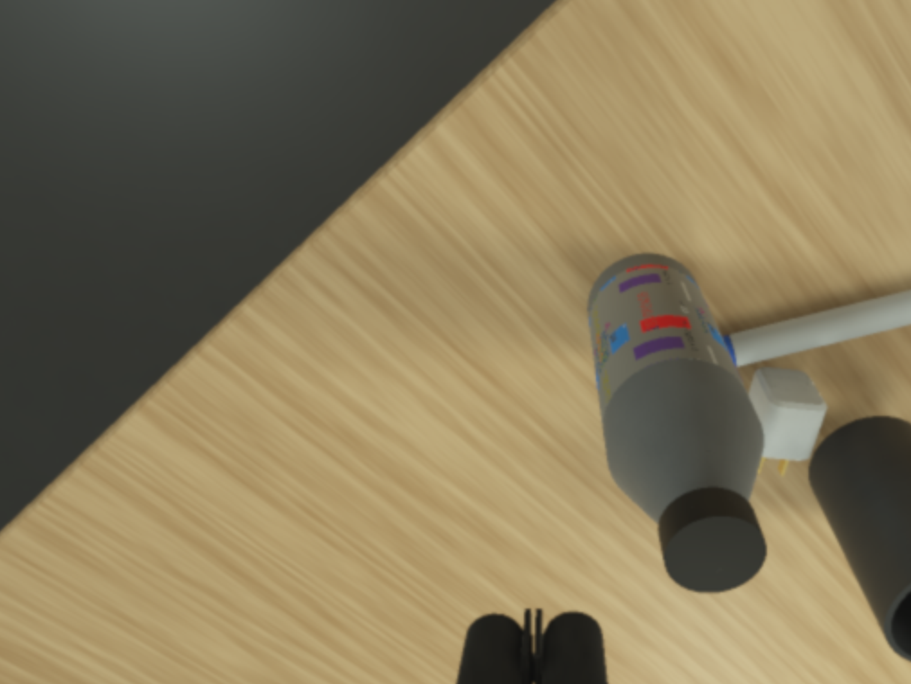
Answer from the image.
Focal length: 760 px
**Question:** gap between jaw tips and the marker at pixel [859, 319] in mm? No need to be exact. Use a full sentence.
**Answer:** The Euclidean distance from the gripper fingertips to the marker at pixel [859, 319] is 257 millimetres.

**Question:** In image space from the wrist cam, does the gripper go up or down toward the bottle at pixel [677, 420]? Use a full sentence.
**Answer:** In the camera picture, the vertical way to aim at the bottle at pixel [677, 420] is up.

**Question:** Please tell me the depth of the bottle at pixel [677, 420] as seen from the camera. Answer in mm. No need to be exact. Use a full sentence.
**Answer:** Measured from the camera, the bottle at pixel [677, 420] is 244 millimetres away.

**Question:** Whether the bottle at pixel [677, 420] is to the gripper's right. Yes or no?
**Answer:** yes

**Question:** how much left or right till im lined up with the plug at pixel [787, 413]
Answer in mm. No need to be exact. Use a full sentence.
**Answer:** The lateral move that lines the hand up with the plug at pixel [787, 413] is 113 millimetres to the right.

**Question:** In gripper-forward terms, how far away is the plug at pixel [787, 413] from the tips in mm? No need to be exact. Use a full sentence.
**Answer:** The axial distance from the jaws to the plug at pixel [787, 413] is 197 millimetres.

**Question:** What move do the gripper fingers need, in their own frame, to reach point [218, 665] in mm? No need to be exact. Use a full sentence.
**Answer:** I can touch point [218, 665] with my fingertips by moving 211 millimetres to the left, 201 millimetres down and 285 millimetres forward.

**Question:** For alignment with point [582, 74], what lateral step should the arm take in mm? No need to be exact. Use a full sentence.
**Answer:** With respect to the gripper tips, the lateral displacement of point [582, 74] is 15 millimetres to the right.

